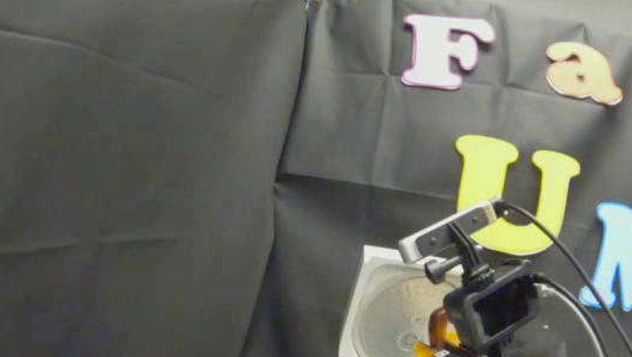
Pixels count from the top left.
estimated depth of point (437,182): 103.8 cm
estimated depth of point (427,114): 111.2 cm
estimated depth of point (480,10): 114.1 cm
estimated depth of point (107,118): 64.1 cm
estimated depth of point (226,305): 96.5 cm
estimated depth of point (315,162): 118.5 cm
